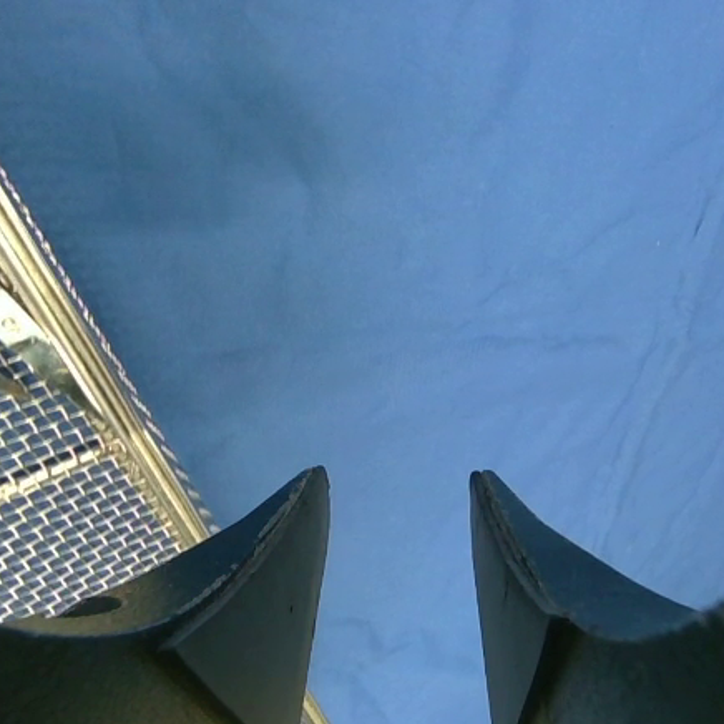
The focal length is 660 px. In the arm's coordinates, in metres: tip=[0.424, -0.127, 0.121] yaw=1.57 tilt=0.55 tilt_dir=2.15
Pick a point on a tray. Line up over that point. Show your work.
Tray: pixel (53, 316)
Where the gripper would land: (279, 309)
Error right in the picture ≈ -0.060 m
Error up in the picture ≈ 0.041 m
Picture right, in the arm's axes = (cos(yaw), sin(yaw)) = (cos(1.57), sin(1.57)) = (0.001, 1.000)
Picture up, in the arm's axes = (-sin(yaw), cos(yaw)) = (-1.000, 0.001)
Move = error right × picture right + error up × picture up = -0.060 × (0.001, 1.000) + 0.041 × (-1.000, 0.001) = (-0.041, -0.060) m
New position = tip + move = (0.424, -0.127) + (-0.041, -0.060) = (0.383, -0.187) m
Length of the move = √((-0.041)² + (-0.060)²) = 0.073 m
Lined up before moving (within 0.02 m)? 0.073 ≥ 0.02, so no
